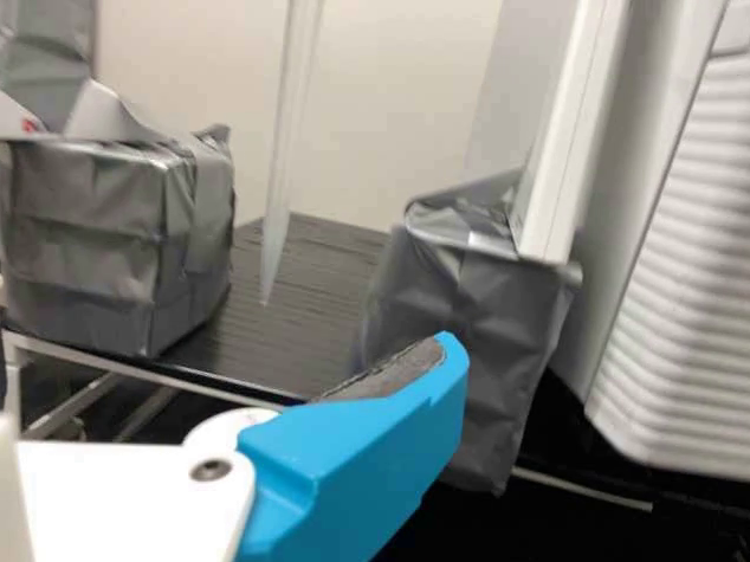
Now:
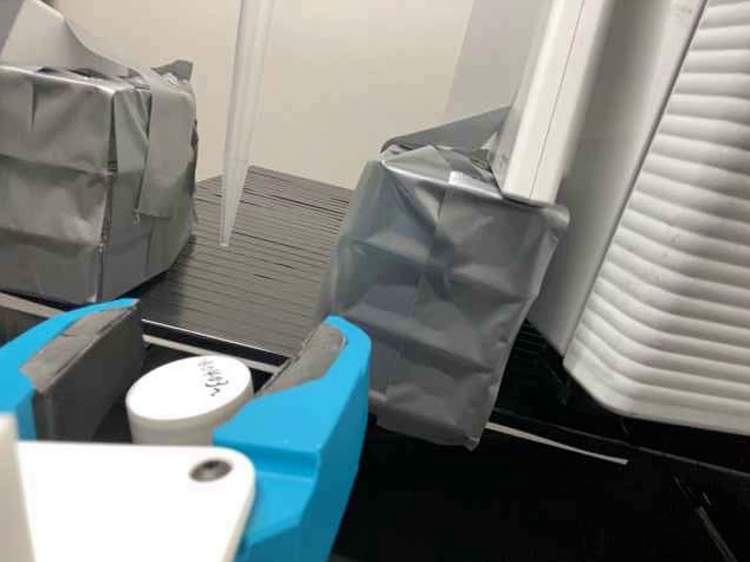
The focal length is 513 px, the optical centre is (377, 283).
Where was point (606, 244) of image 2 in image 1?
[619, 298]
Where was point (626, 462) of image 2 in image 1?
[651, 506]
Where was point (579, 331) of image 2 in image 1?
[597, 381]
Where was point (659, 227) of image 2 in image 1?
[668, 284]
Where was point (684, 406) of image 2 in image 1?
[701, 454]
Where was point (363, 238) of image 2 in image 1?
[391, 295]
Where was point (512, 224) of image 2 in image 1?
[529, 281]
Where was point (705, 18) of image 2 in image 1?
[701, 92]
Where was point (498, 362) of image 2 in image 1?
[521, 411]
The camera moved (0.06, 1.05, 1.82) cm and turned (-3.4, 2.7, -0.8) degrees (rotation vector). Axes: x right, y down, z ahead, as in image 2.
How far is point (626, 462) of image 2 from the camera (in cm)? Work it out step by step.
Match in image 1: (651, 506)
Lens distortion: small
Corrected for the turn = (651, 506) rotated by (3.4, -2.7, 0.8) degrees = (612, 469)
Shift in x = 612 − 626 = -14 px
Pixels from centre = 612 − 377 = 235 px
Depth = (focal length × move right − pixels from centre × move ahead) ÷ shift = (513 × 0.06 − 235 × 1.82) ÷ (-14) = (30.78 − 427.7) ÷ (-14) = -396.92 ÷ (-14) = 28.4 cm
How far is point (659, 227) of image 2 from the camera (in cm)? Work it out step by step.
Match in image 1: (668, 284)
Lens distortion: small
Corrected for the turn = (668, 284) rotated by (3.4, -2.7, 0.8) degrees = (637, 258)
Shift in y = 258 − 227 = 31 px
Pixels from centre = 258 − 283 = -25 px
Depth = (focal length × move down − pixels from centre × move ahead) ÷ shift = (513 × 1.05 − (-25) × 1.82) ÷ 31 = (538.65 − (-45.5)) ÷ 31 = 584.15 ÷ 31 = 18.8 cm
